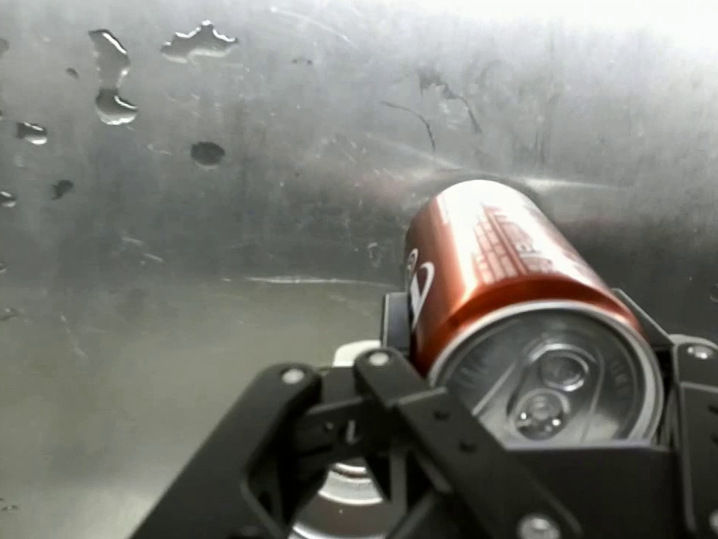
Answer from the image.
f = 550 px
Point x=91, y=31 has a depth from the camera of twenty-one centimetres.
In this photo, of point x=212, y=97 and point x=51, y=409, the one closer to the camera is point x=212, y=97.
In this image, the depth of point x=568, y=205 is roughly twenty-one centimetres.
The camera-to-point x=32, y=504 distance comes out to twenty-eight centimetres.
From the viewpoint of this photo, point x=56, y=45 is twenty-one centimetres away.
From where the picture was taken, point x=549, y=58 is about nineteen centimetres away.
